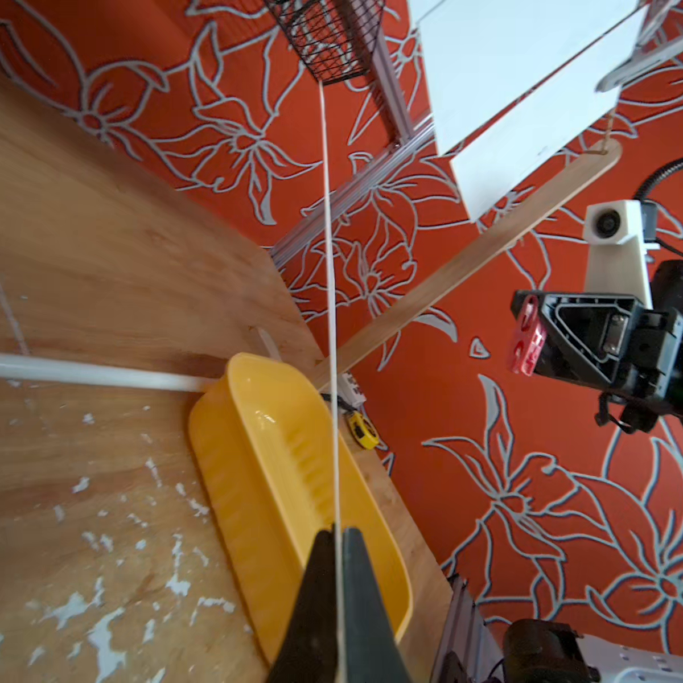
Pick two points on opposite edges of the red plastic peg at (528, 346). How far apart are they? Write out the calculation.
Actual span ≈ 5.5 cm
Opposite edges: (524, 375), (537, 300)
Apparent span = √((537 - 524)² + (375 - 300)²) = 76 px
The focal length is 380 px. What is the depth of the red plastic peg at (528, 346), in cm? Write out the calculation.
Depth = focal length × actual span / apparent span = 380 × 5.5 / 76 = 27.5 cm
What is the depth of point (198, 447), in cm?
31.1
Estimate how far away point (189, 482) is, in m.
0.296
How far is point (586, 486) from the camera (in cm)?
63.9
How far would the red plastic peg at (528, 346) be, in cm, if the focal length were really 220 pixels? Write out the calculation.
Depth = focal length × actual span / apparent span = 220 × 5.5 / 76 = 15.9 cm
